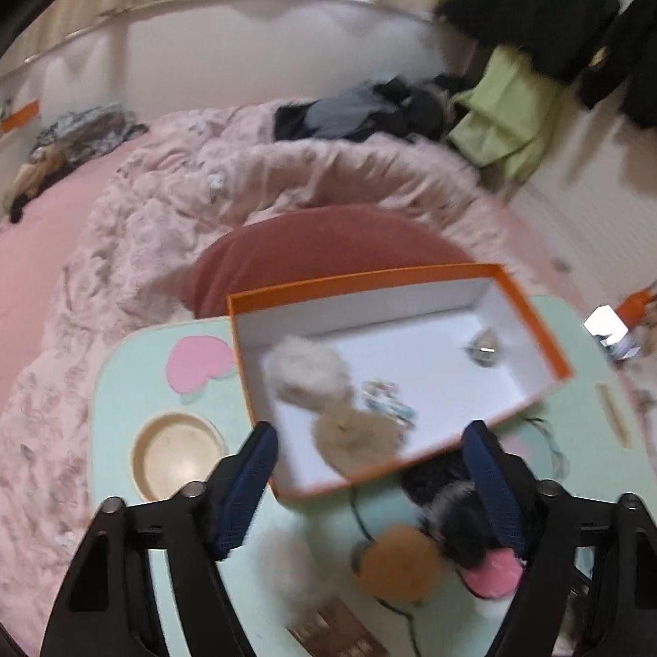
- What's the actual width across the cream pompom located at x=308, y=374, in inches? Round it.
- about 2 inches
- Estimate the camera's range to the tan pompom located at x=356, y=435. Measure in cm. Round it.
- about 19 centimeters
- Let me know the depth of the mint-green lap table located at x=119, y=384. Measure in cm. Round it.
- about 19 centimeters
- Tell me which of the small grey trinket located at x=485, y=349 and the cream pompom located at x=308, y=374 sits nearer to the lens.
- the cream pompom
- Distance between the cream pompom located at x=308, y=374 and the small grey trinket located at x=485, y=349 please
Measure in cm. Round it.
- about 16 centimeters
